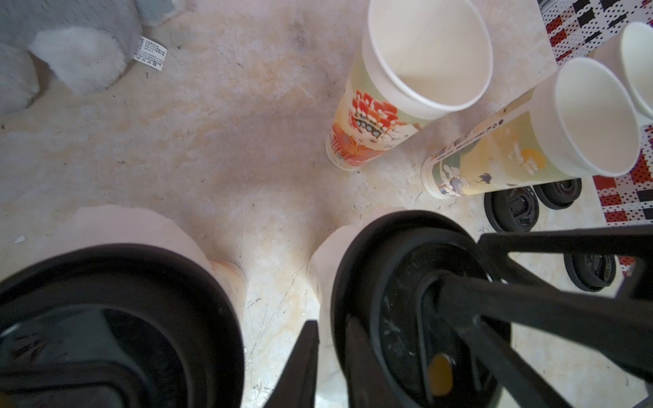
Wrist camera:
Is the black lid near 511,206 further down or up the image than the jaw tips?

In the image, the black lid near 511,206 appears further up.

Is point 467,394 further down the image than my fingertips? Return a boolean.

True.

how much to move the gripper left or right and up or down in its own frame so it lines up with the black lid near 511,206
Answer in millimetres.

The alignment correction needed for the black lid near 511,206 in gripper coordinates is 264 millimetres right and 68 millimetres down.

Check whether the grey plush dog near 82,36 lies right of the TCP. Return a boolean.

False

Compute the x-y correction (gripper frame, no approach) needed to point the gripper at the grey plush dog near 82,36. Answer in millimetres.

It's 214 millimetres left and 118 millimetres up in the gripper's frame.

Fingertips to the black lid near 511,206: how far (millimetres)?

359 millimetres in a straight line.

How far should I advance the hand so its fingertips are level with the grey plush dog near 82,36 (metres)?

0.176 metres more.

